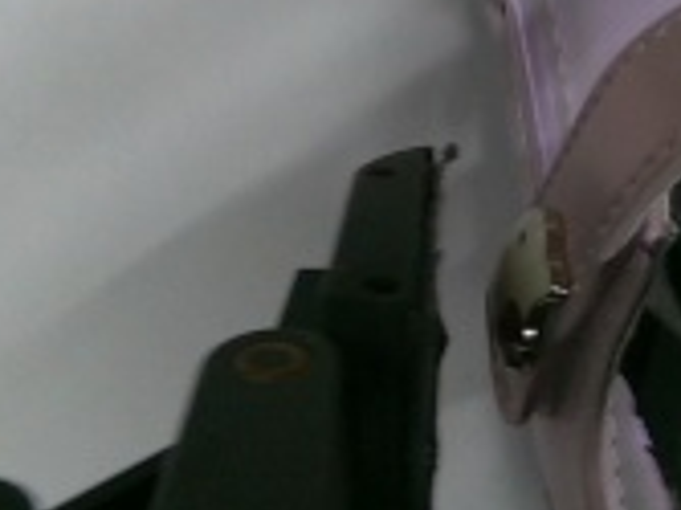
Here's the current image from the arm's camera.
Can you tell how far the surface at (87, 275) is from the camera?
roughly 149 mm
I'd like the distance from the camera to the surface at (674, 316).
roughly 81 mm
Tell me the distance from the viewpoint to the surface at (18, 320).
roughly 150 mm
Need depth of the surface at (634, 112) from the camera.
roughly 76 mm
